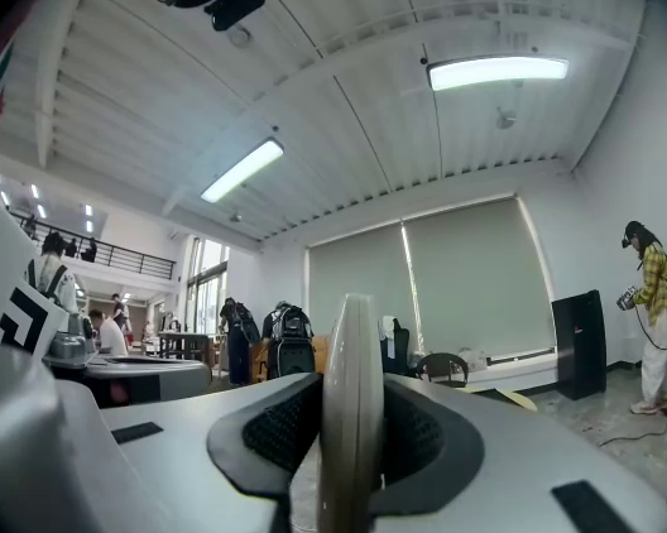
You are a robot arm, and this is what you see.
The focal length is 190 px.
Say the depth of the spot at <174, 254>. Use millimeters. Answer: Depth: 6965 mm.
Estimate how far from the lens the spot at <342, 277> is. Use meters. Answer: Looks like 3.464 m.
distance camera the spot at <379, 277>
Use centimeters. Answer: The camera is 313.9 cm from the spot at <379, 277>.
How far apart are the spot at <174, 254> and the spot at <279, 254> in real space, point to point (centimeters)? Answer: Around 626.2 cm.
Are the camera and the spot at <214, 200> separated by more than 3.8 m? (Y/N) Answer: N.
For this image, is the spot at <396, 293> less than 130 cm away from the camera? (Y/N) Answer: N.
